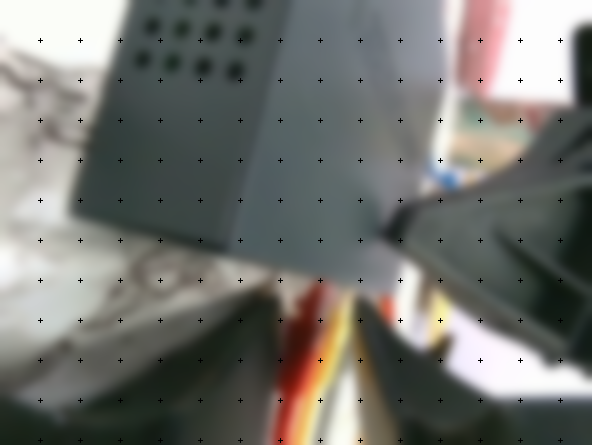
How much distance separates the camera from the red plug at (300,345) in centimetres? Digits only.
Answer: 14.5
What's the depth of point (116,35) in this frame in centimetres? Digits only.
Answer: 7.6
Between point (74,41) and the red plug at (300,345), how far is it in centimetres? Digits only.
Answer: 10.0
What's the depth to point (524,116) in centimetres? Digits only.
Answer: 49.2
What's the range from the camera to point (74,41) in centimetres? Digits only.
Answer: 7.0
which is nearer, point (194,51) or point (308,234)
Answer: point (194,51)
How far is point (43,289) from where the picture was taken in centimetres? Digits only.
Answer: 7.3
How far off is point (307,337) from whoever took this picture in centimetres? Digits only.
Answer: 14.5
